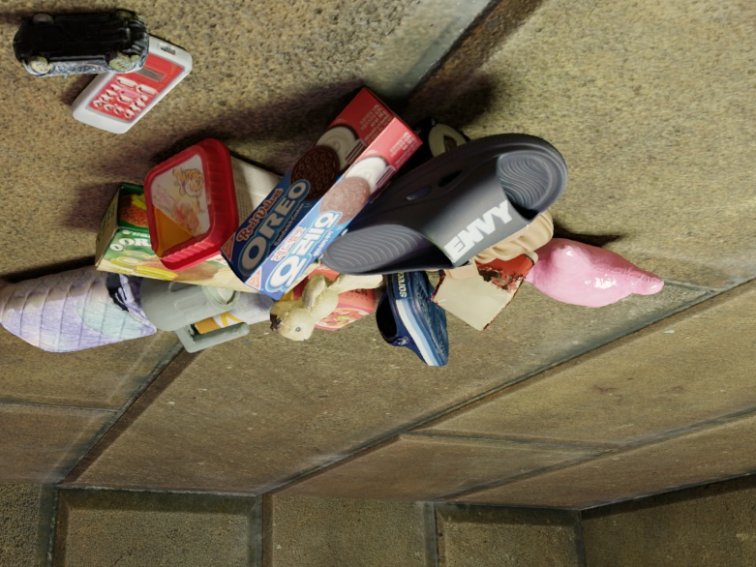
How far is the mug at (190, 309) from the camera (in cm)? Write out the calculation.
Edges: (143, 312), (248, 325)
Real size: about 13.7 cm
Apparent size = sqrt((248 - 143)^2 + (325 - 312)^2) = 106 px
Focal length: about 890 px
Depth = focal length * real size / apparent size = 890 * 13.7 / 106 = 115.0 cm
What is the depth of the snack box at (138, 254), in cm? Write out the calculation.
Edges: (95, 265), (253, 289)
Real size: about 18.7 cm
Apparent size = sqrt((253 - 95)^2 + (289 - 265)^2) = 160 px
Depth = focal length * real size / apparent size = 890 * 18.7 / 160 = 104.0 cm
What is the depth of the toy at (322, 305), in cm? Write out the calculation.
Edges: (289, 339), (378, 274)
Real size: about 13.9 cm
Apparent size = sqrt((378 - 289)^2 + (339 - 274)^2) = 110 px
Depth = focal length * real size / apparent size = 890 * 13.9 / 110 = 112.5 cm
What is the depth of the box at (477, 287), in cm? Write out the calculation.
Edges: (523, 254), (476, 329)
Real size: about 10.9 cm
Apparent size = sqrt((523 - 476)^2 + (329 - 254)^2) = 89 px
Depth = focal length * real size / apparent size = 890 * 10.9 / 89 = 109.0 cm
